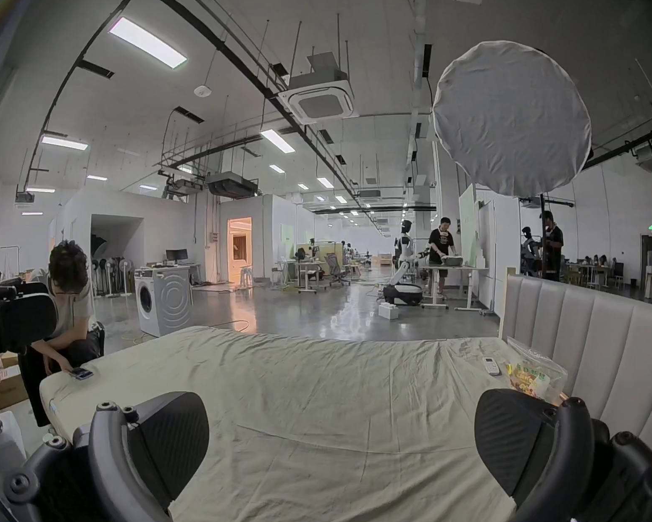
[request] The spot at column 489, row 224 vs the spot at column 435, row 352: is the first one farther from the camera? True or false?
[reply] true
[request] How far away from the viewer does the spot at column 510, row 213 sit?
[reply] 2.28 m
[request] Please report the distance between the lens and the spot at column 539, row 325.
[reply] 0.65 m
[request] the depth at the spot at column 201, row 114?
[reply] 5.49 m
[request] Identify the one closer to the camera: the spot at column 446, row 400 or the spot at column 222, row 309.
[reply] the spot at column 446, row 400
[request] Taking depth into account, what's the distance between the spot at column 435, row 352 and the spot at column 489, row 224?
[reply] 3.22 m
